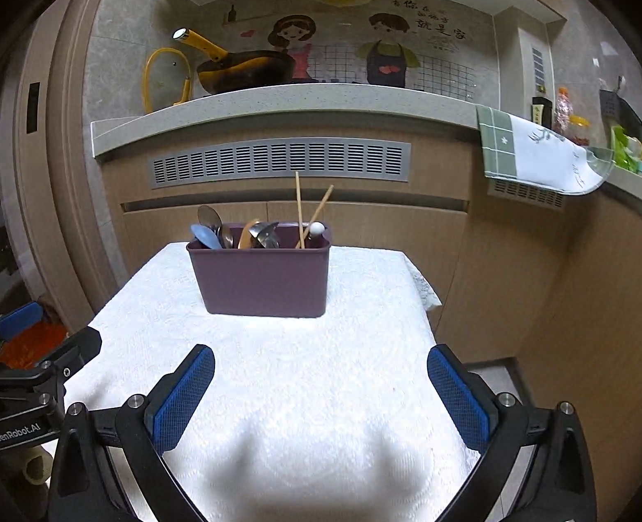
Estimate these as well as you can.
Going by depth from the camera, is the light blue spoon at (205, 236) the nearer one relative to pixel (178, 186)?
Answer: Yes
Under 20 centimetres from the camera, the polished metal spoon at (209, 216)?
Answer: No
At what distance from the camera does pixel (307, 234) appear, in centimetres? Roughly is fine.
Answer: Around 35 centimetres
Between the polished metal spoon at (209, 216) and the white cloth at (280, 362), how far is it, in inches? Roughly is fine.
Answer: Around 9 inches
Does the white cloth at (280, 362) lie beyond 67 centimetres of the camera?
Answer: No
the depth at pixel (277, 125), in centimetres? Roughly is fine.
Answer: Around 44 centimetres
